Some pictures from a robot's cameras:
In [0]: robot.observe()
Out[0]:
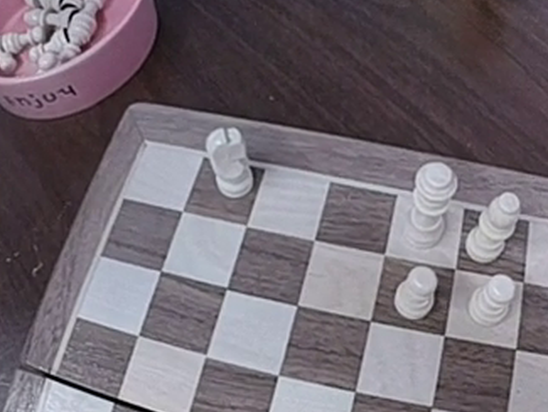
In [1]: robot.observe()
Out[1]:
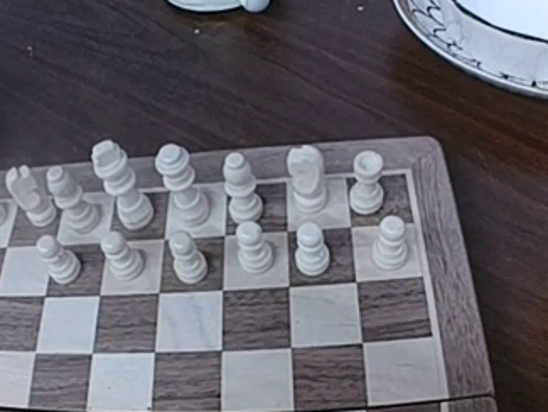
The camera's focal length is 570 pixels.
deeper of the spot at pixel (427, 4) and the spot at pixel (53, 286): the spot at pixel (427, 4)
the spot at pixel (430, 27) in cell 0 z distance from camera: 33cm
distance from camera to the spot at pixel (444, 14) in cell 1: 34cm
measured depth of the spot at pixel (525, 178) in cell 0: 25cm
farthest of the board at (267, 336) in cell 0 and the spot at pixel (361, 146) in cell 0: the spot at pixel (361, 146) in cell 0
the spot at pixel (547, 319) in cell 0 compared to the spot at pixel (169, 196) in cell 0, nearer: the spot at pixel (547, 319) in cell 0
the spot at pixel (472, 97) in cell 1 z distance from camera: 35cm
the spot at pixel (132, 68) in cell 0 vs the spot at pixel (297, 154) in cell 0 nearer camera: the spot at pixel (297, 154) in cell 0
